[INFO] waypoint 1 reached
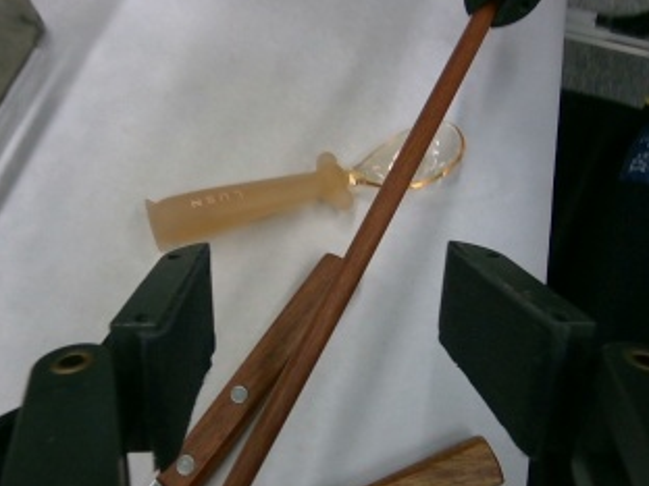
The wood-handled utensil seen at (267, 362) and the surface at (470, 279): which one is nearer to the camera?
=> the surface at (470, 279)
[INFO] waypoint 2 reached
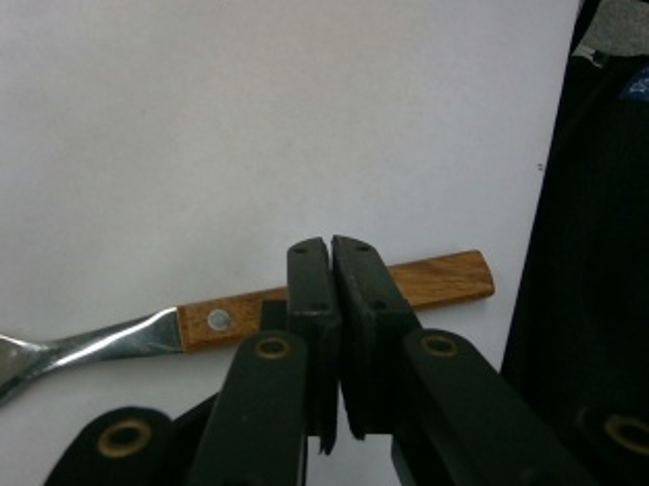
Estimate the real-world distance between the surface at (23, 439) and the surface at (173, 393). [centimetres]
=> 3.9 cm
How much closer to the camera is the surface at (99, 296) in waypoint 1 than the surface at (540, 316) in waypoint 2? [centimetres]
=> 3.9 cm
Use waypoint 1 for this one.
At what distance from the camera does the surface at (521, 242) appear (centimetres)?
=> 19.4 cm
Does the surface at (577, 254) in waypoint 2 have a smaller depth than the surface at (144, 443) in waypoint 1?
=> no
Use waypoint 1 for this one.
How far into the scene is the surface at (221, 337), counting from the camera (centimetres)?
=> 16.6 cm
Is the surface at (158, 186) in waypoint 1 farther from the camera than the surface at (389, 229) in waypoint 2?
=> yes
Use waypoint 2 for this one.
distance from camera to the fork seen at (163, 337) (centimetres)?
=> 12.0 cm
